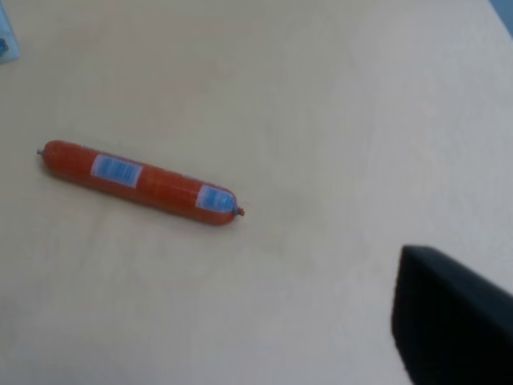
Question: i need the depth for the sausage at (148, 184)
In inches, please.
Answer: Depth: 16.9 inches.

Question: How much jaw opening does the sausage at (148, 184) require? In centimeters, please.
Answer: 2.8 centimeters, roughly.

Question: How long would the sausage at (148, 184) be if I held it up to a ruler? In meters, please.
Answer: Probably 0.170 meters.

